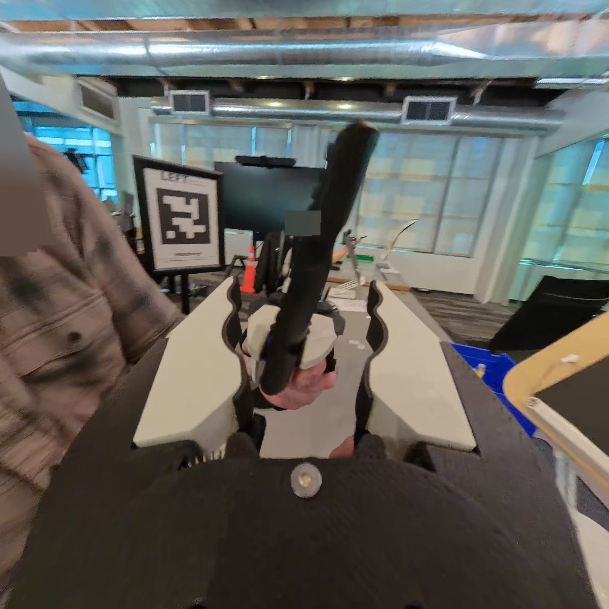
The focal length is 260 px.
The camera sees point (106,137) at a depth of 4.61 m.
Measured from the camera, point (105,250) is 0.32 m away.
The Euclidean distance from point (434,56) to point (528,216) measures 3.09 m.
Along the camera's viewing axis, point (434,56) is 2.52 m out.
